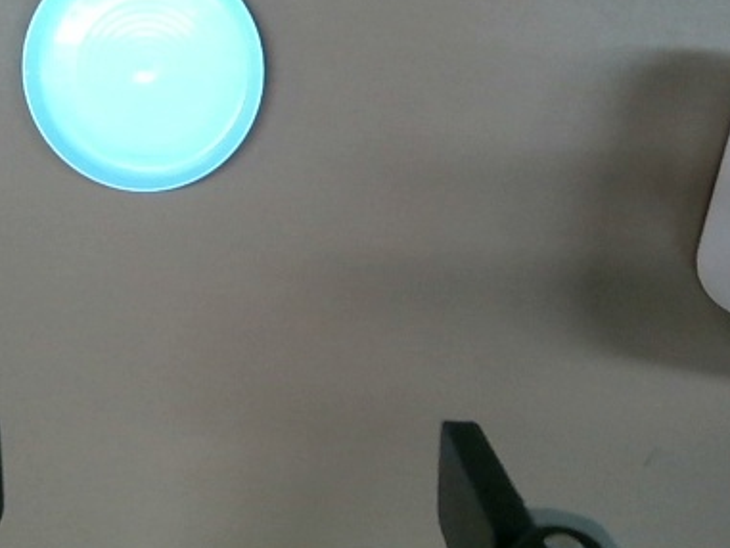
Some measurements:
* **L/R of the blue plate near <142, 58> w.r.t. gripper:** Left
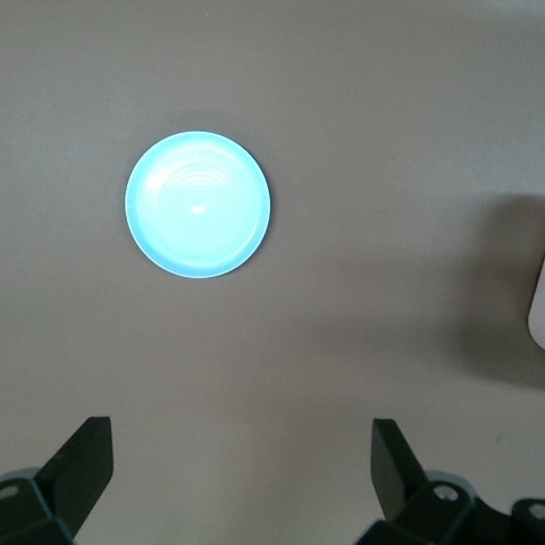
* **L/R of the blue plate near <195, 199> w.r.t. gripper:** Left
